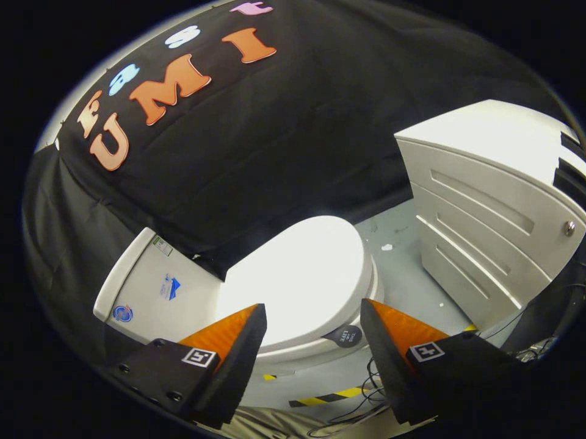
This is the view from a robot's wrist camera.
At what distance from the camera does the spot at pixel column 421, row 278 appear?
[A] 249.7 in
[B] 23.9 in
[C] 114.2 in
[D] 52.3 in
[B]

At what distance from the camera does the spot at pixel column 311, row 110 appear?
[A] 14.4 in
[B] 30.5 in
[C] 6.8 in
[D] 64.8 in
[B]

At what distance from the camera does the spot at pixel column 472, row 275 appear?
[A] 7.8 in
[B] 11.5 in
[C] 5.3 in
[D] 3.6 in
[B]

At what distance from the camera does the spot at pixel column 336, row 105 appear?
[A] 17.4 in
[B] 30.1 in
[B]

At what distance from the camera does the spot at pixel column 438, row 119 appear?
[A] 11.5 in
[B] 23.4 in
[A]

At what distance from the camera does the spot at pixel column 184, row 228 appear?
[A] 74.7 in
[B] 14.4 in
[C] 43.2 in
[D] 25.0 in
[C]

